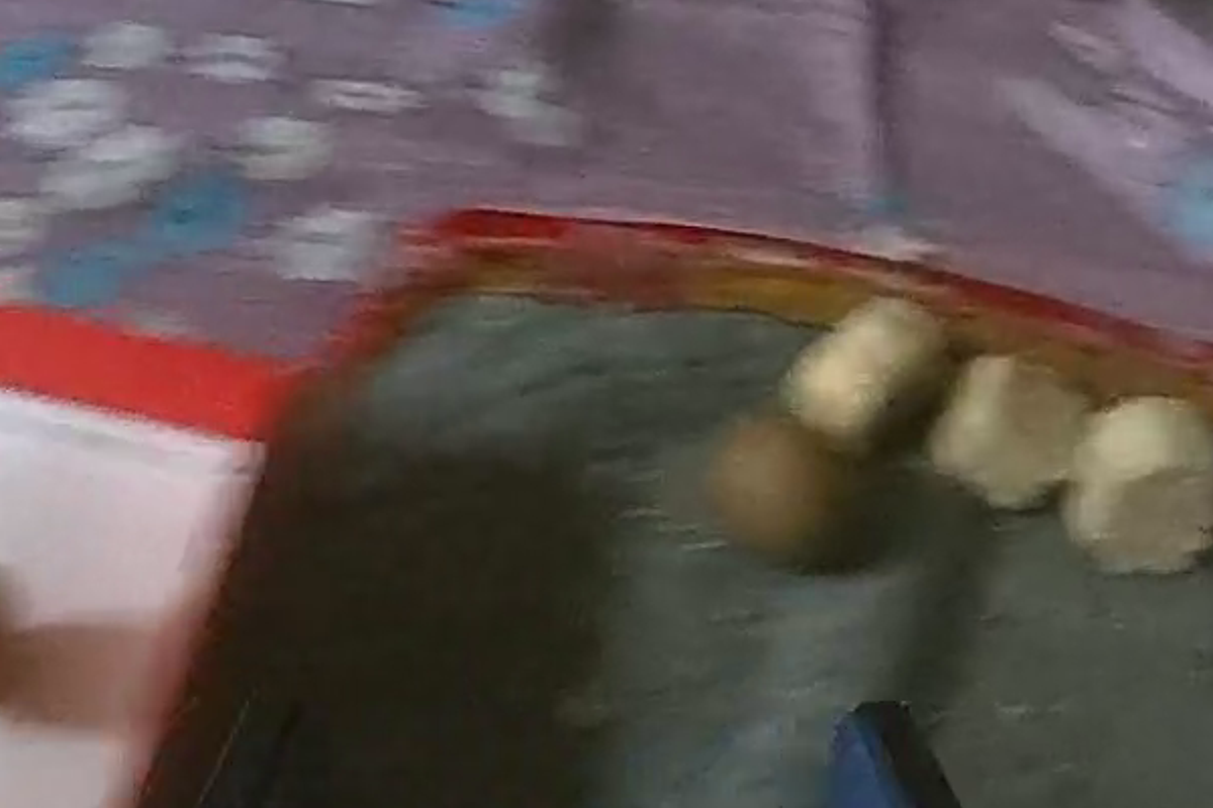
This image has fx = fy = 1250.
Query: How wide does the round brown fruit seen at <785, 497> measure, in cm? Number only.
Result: 2.1
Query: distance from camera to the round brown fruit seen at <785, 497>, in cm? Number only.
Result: 19.9
